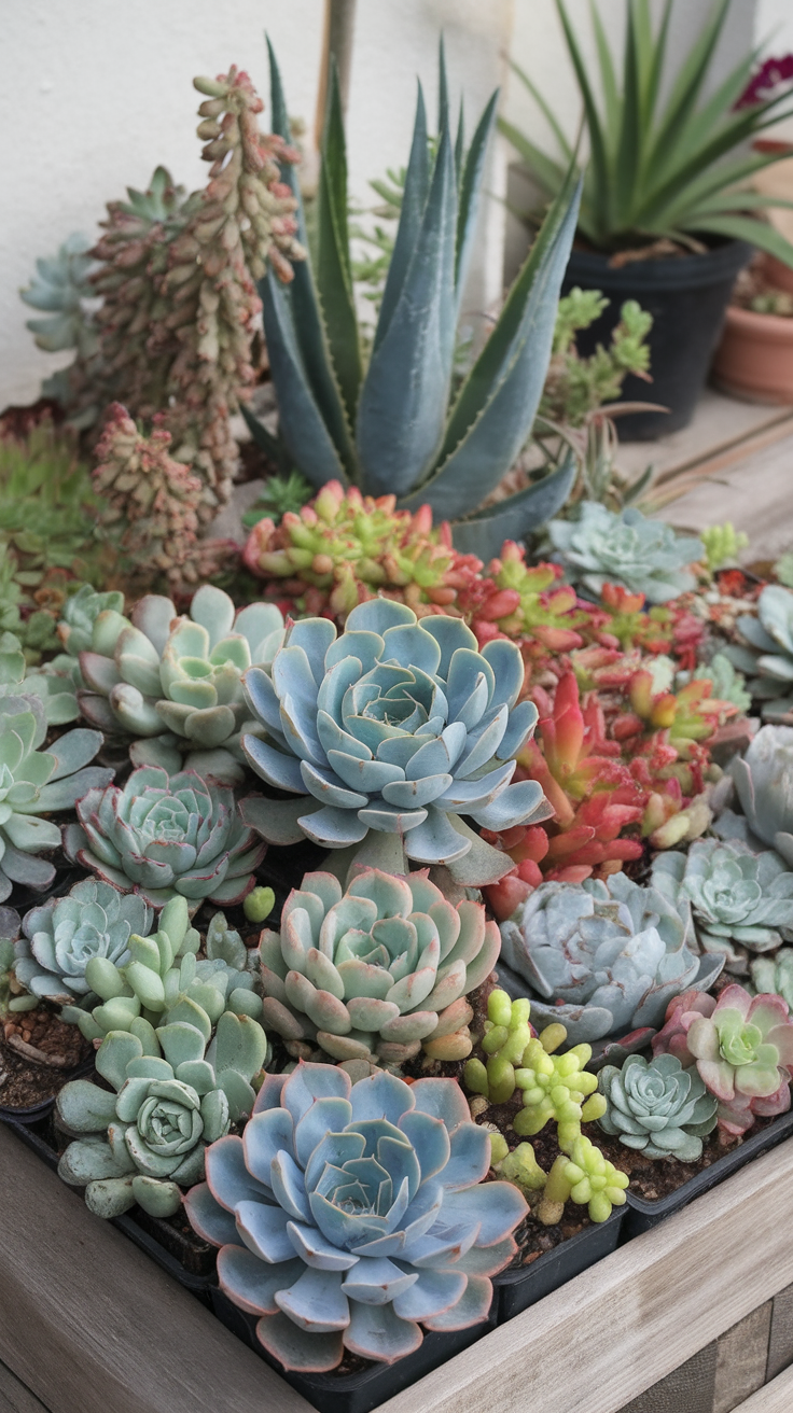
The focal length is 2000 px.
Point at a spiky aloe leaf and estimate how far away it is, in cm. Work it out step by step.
Position in the image: (413, 352)
Opposite edges: (385, 493), (447, 123)
Apparent size = √((447 − 385)² + (493 − 123)²) = 375 px
Physical size ≈ 23.2 cm
Depth = focal length × physical size ÷ apparent size = 2000 × 23.2 ÷ 375 = 123.7 cm
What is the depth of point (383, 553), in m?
1.132
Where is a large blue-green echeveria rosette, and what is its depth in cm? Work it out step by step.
Position in the image: (355, 1214)
Opposite edges: (189, 1212), (522, 1217)
Apparent size = √((522 − 189)² + (1217 − 1212)²) = 333 px
Physical size ≈ 14.6 cm
Depth = focal length × physical size ÷ apparent size = 2000 × 14.6 ÷ 333 = 87.7 cm
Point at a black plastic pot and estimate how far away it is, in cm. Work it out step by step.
Position in the image: (673, 325)
Opposite edges: (651, 439), (669, 259)
Apparent size = √((669 − 651)² + (439 − 259)²) = 181 px
Physical size ≈ 15.6 cm
Depth = focal length × physical size ÷ apparent size = 2000 × 15.6 ÷ 181 = 172.4 cm
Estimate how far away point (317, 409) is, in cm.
127.3
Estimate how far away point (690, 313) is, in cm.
171.2
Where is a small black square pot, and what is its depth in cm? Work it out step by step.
Position in the image: (556, 1267)
Opposite edges: (494, 1309), (626, 1214)
Apparent size = √((626 − 494)² + (1309 − 1214)²) = 163 px
Physical size ≈ 7.6 cm
Depth = focal length × physical size ÷ apparent size = 2000 × 7.6 ÷ 163 = 93.3 cm
